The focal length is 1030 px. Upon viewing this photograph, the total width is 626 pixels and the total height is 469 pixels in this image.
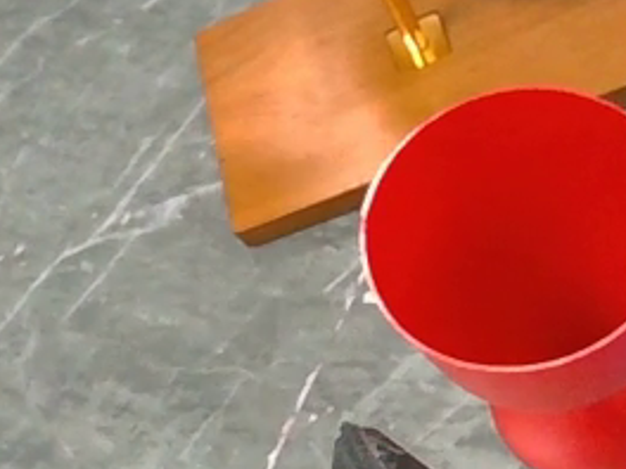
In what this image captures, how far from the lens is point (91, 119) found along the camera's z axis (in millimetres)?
569

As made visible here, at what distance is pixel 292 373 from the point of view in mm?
469

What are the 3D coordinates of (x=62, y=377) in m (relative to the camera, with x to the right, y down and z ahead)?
(-0.128, 0.073, 0.511)

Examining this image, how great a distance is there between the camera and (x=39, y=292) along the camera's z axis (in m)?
0.537

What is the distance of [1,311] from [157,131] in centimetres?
12.9

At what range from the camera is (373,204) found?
0.302 meters

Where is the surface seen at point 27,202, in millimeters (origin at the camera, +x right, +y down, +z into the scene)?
(-160, -18, 562)

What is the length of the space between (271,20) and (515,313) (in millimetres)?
222

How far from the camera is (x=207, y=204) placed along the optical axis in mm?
520

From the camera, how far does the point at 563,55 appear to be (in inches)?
18.17

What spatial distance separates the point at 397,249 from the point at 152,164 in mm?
256

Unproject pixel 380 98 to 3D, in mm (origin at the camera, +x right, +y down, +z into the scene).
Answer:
(29, -61, 484)

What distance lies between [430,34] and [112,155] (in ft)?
0.591

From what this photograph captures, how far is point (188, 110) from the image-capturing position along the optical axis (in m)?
0.546

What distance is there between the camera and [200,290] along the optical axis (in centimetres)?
50.2

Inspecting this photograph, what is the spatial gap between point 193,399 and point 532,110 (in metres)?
0.242

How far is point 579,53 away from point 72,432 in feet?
0.954

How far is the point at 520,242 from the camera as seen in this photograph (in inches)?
13.78
